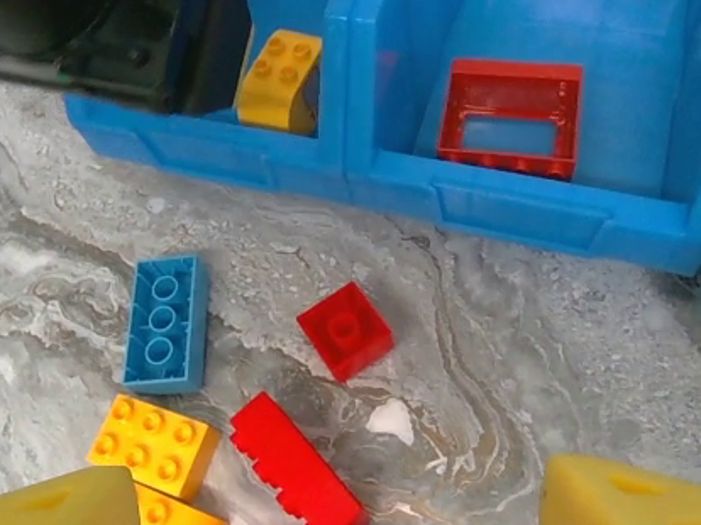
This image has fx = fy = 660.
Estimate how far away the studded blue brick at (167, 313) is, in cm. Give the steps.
True size ~ 6.6 cm
Edges: (162, 393), (172, 258)
Size in the image = sqrt((172 - 162)**2 + (393 - 258)**2) = 135 px
Depth = focal length * true size / size in the image = 660 * 6.6 / 135 = 32.3 cm
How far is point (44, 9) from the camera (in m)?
0.184
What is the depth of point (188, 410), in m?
0.311
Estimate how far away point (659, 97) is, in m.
0.345
